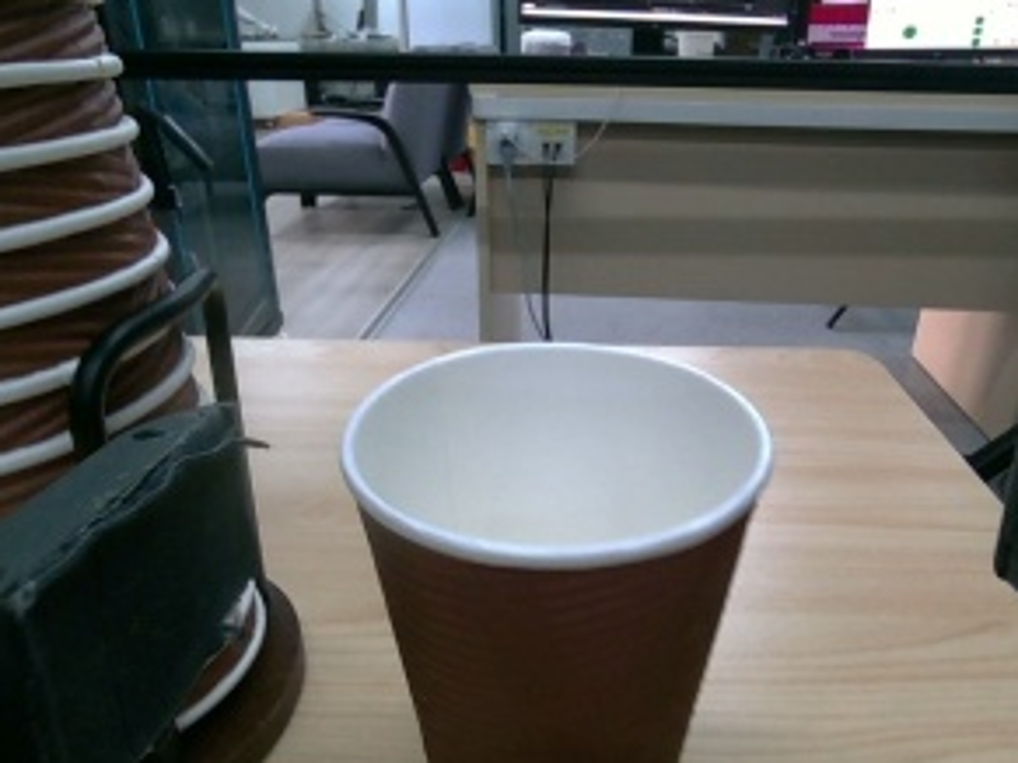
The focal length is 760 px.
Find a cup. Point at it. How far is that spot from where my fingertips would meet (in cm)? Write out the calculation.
Where the fingertips would meet: pixel (621, 428), depth ≈ 11.2 cm
Cup: pixel (554, 463), depth ≈ 20.5 cm
Ahead = object depth - fingertip depth = 20.5 - 11.2 = 9.3 cm
Right of the fingertips ≈ -1.1 cm
Down from the fingertips ≈ 1.5 cm
Distance = √(ahead² + right² + down²) = √(9.3² + (-1.1)² + 1.5²) = 9.5 cm
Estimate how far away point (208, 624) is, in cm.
8.0
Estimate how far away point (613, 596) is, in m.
0.13
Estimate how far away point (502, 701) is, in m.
0.14
